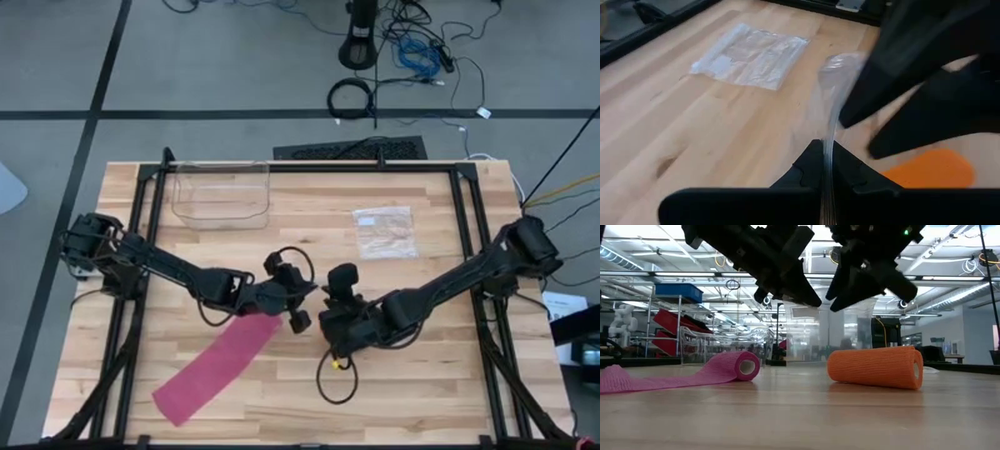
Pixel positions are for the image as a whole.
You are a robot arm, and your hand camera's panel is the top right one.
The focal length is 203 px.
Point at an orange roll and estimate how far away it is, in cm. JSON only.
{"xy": [930, 168], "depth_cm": 19.5}
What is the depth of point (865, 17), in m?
0.441
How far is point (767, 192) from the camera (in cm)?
3.4
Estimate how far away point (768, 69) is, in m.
0.340
